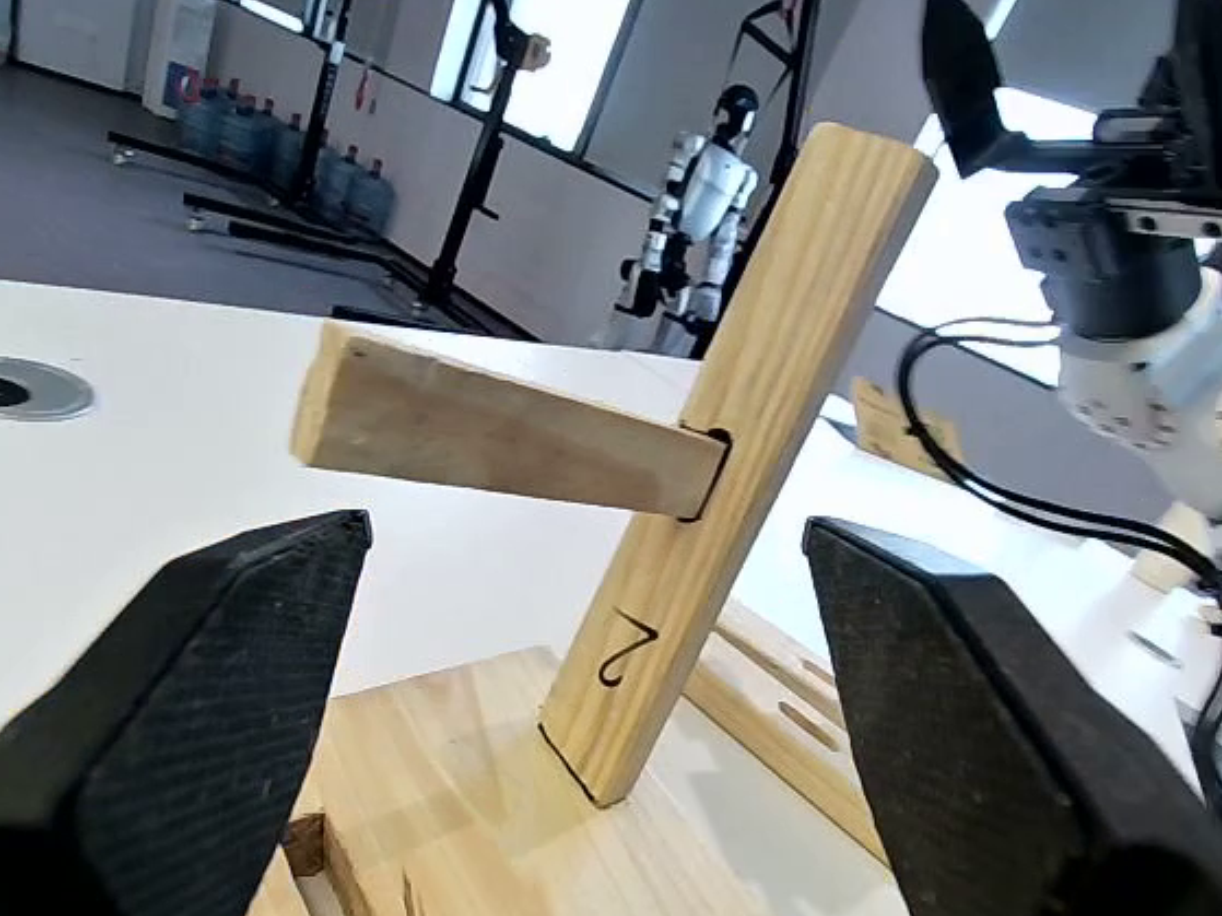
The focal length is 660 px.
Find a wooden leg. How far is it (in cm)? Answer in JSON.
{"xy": [858, 186], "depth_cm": 16.9}
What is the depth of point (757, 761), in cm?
30.4
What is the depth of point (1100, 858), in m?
0.064
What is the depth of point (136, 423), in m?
0.332
